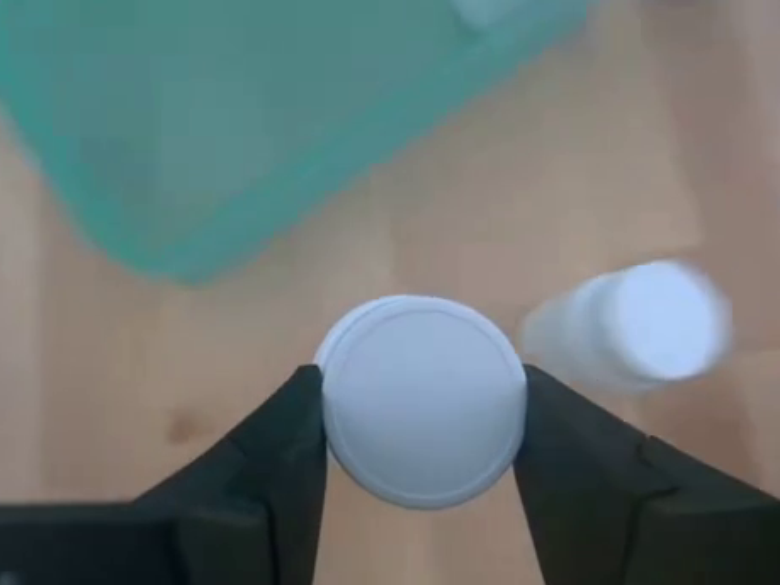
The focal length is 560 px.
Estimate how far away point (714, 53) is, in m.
0.273
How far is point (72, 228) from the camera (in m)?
0.222
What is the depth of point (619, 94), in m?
0.262
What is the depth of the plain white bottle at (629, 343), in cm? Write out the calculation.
True size ~ 3.7 cm
Endpoints: (609, 274), (644, 392)
Size in the image = sqrt((644 - 609)**2 + (392 - 274)**2) = 123 px
Depth = focal length * true size / size in the image = 560 * 3.7 / 123 = 16.8 cm
